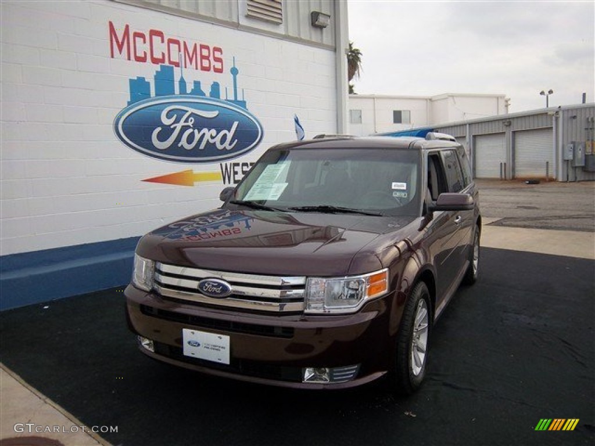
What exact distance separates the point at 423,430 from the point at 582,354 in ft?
6.23

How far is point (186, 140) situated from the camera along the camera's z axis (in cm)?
684

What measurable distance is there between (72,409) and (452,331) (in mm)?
3140

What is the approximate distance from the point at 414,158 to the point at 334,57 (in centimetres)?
585

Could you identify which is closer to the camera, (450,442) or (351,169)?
(450,442)

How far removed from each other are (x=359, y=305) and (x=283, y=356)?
1.63ft

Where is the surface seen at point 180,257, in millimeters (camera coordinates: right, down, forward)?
(-700, 207, 2863)

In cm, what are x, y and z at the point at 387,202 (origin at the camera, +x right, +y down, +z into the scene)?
(69, -15, 364)

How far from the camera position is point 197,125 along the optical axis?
6.95 meters

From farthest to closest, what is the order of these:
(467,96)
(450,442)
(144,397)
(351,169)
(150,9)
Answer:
1. (467,96)
2. (150,9)
3. (351,169)
4. (144,397)
5. (450,442)

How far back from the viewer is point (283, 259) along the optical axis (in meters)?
2.64

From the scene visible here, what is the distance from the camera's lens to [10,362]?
3.82m

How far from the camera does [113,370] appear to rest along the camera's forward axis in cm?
363

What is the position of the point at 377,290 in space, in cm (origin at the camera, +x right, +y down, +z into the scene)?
(45, 38, 268)

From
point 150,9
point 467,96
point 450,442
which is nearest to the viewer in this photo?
point 450,442

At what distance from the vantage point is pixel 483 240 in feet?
29.7

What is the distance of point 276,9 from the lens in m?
7.98

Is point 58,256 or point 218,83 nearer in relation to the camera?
point 58,256

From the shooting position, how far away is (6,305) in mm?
5059

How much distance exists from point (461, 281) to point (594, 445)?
262cm

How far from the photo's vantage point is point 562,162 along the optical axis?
24.5m

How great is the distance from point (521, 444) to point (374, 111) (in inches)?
1550
